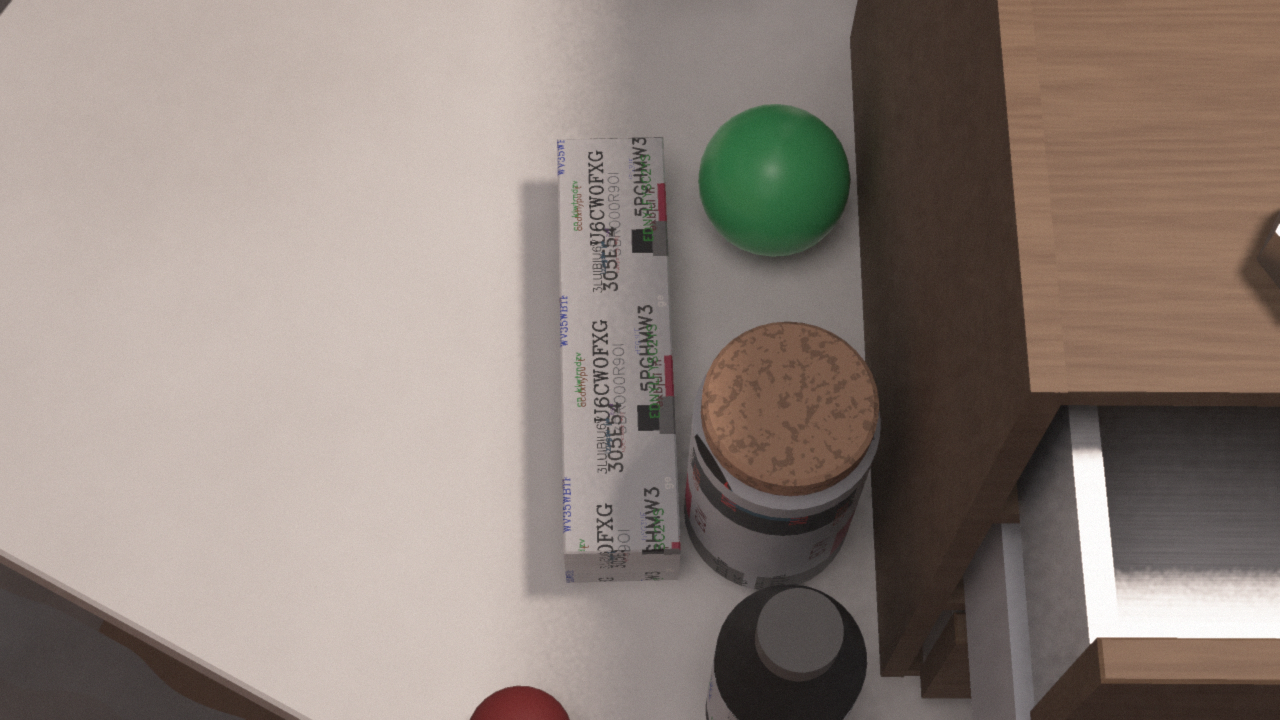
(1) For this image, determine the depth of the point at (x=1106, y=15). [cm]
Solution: 53.8 centimetres.
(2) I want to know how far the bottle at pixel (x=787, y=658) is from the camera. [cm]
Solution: 65.1 centimetres.
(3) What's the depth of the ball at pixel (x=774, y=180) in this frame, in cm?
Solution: 79.6 centimetres.
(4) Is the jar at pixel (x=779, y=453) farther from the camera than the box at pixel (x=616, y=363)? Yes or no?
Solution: No.
